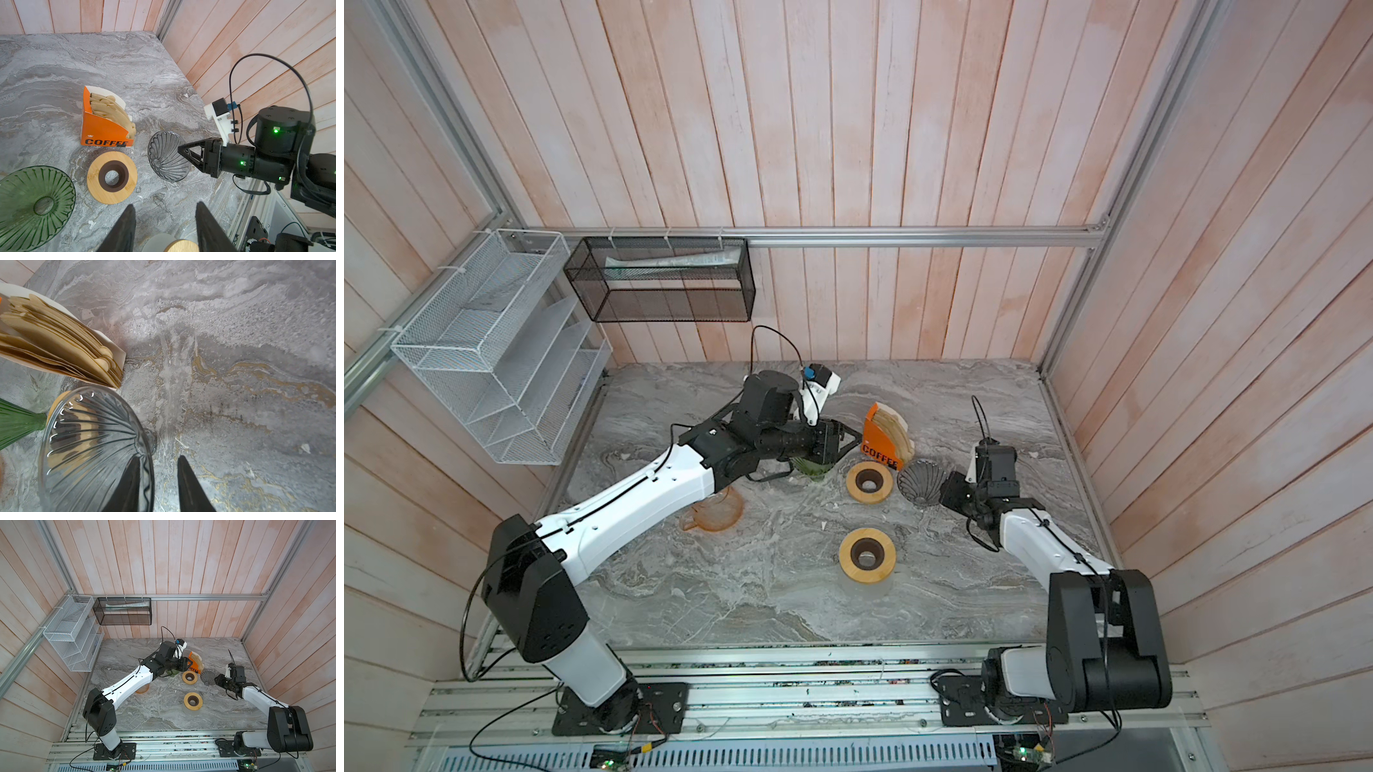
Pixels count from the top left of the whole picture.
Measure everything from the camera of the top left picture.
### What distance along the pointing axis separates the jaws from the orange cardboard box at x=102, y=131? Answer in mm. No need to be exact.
183 mm

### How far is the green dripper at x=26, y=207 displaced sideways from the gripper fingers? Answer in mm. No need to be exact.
Left: 215 mm

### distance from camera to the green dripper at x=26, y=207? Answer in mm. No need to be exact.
220 mm

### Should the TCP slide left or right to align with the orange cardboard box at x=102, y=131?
Left

